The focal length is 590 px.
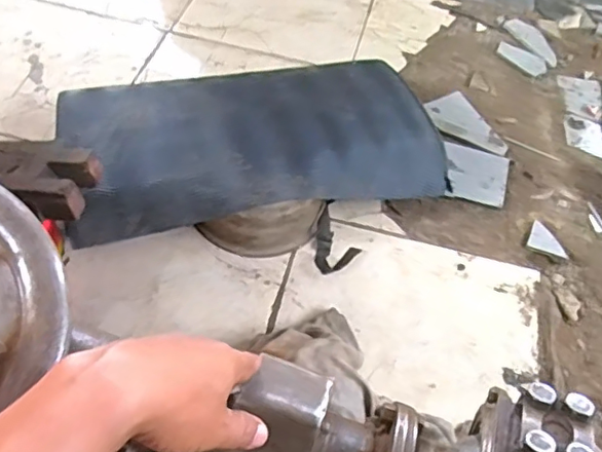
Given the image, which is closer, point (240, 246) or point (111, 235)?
point (111, 235)

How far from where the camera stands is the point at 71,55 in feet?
3.690

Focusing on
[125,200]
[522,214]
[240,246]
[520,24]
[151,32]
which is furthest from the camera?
[520,24]

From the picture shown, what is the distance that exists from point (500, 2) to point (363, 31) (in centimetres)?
35.3

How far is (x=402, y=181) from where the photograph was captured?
926 mm

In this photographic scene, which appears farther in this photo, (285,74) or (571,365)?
(285,74)

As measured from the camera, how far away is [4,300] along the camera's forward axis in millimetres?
454

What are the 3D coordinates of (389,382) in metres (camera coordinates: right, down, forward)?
(0.126, 0.222, 0.838)

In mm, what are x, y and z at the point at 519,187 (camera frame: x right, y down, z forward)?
(392, -69, 1059)

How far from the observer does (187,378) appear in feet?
1.060

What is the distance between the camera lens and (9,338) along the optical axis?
1.443 feet

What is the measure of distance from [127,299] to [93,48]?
1.769ft

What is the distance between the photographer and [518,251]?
981 mm

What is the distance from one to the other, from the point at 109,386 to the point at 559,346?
76.4 cm

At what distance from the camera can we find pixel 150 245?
3.033ft

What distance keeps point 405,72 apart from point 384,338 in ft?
1.913

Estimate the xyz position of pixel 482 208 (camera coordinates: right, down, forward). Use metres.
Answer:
(0.316, -0.031, 1.028)

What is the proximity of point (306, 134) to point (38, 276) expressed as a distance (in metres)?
0.532

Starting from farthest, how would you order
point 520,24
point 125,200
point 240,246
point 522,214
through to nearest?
point 520,24, point 522,214, point 240,246, point 125,200

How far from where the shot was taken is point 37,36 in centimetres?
114.5

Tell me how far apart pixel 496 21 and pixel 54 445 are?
1.309m

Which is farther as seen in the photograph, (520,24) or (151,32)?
(520,24)

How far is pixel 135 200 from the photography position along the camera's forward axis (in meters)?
0.827
